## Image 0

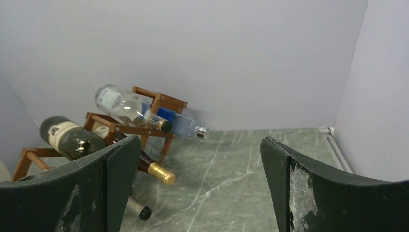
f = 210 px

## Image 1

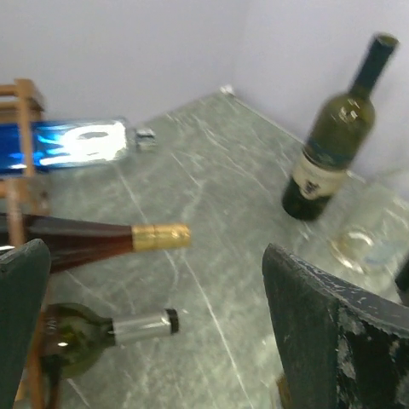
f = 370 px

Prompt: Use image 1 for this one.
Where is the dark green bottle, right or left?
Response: right

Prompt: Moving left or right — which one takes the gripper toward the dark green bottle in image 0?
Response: left

